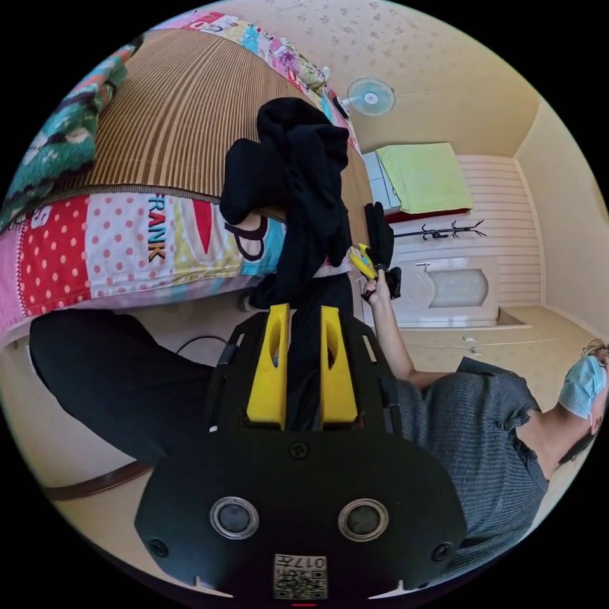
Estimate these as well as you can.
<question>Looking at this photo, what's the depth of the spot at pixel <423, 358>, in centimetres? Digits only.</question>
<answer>116.1</answer>
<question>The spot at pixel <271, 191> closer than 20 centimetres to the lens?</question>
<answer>no</answer>
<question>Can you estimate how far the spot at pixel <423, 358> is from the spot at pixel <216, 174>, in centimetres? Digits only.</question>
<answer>151.3</answer>
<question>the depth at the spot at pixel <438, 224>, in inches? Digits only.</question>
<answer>74.6</answer>
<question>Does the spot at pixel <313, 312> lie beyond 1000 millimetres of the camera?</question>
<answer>no</answer>
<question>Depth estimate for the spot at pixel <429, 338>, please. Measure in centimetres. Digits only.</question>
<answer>145.3</answer>
